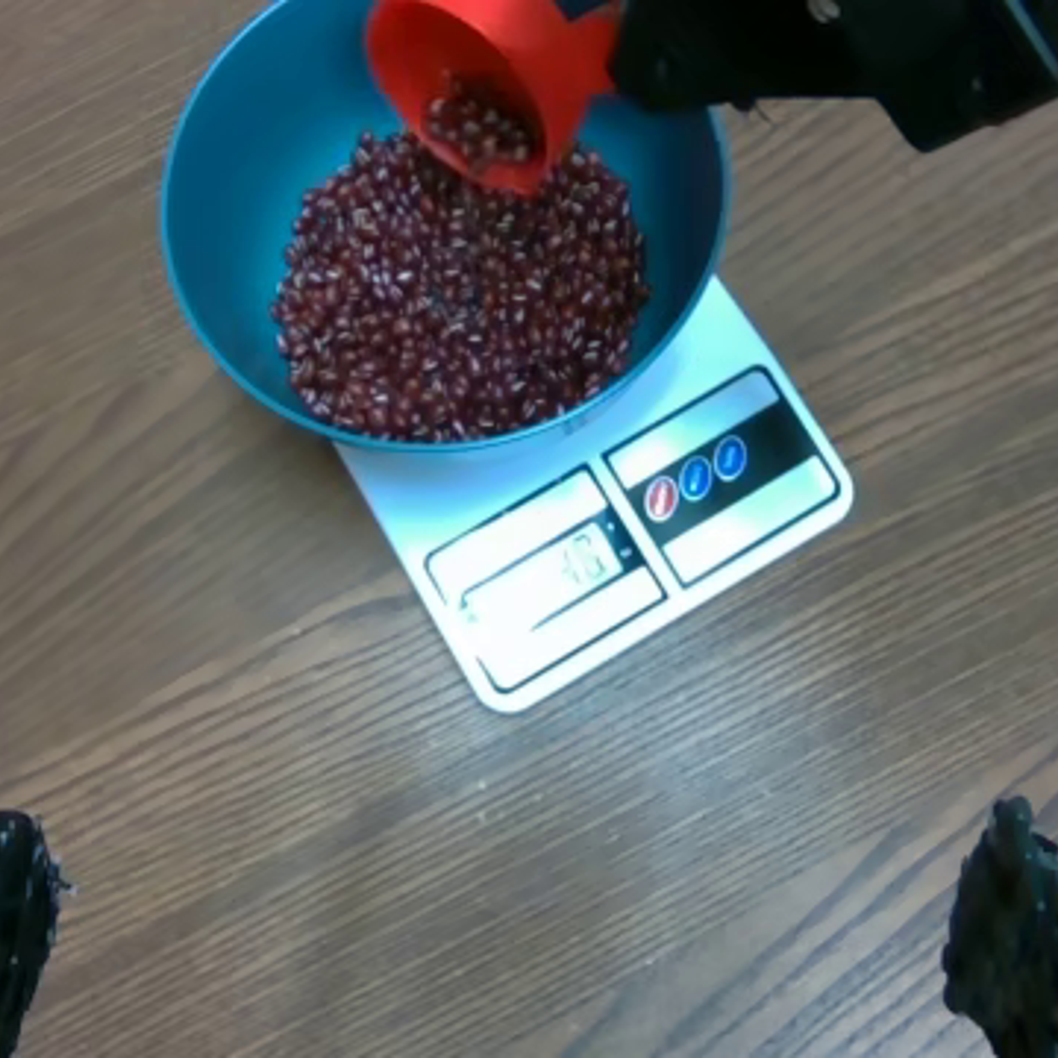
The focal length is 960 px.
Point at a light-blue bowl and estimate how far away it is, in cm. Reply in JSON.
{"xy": [283, 104], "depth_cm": 31.6}
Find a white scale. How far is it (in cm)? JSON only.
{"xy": [568, 533], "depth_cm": 33.6}
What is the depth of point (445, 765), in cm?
33.7
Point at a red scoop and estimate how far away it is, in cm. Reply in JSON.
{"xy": [504, 45], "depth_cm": 23.9}
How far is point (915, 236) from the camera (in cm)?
37.6
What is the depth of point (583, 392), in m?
0.312
